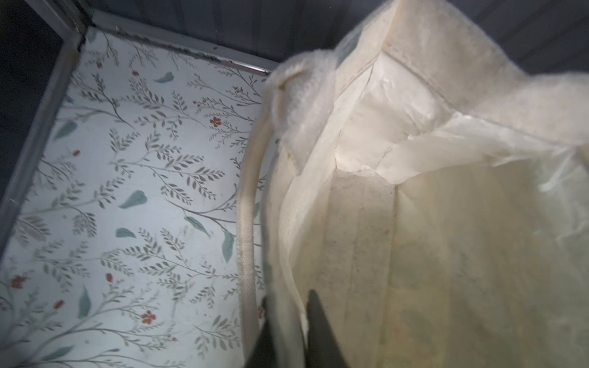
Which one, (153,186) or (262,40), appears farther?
(262,40)

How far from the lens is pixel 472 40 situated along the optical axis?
0.276 feet

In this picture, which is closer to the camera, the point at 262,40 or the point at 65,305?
the point at 65,305

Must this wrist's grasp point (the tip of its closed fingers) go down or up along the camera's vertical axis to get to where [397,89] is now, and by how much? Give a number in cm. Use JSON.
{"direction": "up", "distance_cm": 10.3}

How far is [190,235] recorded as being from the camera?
270 mm

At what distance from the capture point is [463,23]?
83 millimetres

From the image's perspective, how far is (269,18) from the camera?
298mm

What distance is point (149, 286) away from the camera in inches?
9.86

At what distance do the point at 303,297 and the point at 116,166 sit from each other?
10.85 inches

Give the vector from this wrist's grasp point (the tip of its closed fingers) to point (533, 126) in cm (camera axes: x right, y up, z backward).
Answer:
(11.0, 7.6, 0.0)

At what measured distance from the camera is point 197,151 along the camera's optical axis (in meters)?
0.291

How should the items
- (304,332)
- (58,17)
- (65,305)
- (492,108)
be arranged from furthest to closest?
(58,17)
(65,305)
(492,108)
(304,332)

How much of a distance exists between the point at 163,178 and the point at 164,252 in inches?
3.52

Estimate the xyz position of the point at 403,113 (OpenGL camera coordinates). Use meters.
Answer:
(0.073, 0.044, -0.138)

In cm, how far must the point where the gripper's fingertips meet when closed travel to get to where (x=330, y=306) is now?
12.4

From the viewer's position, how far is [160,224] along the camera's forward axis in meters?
0.265

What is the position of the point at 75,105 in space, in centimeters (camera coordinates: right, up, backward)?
(-28.5, 9.6, -26.7)

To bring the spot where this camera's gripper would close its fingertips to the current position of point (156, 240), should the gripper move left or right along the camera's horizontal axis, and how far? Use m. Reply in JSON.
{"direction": "left", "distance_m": 0.174}

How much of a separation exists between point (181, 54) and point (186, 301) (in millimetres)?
326

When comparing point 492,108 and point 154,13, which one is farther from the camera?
point 154,13

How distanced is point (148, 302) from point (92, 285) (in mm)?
63

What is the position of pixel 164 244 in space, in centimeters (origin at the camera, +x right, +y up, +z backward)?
(-16.5, -7.2, -26.2)

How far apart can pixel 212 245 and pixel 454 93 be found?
11.05 inches

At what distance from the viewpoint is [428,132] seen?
0.453ft

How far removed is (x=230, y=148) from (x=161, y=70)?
5.76 inches

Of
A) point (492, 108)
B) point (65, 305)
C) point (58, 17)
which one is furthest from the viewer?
point (58, 17)

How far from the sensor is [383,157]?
0.216 metres
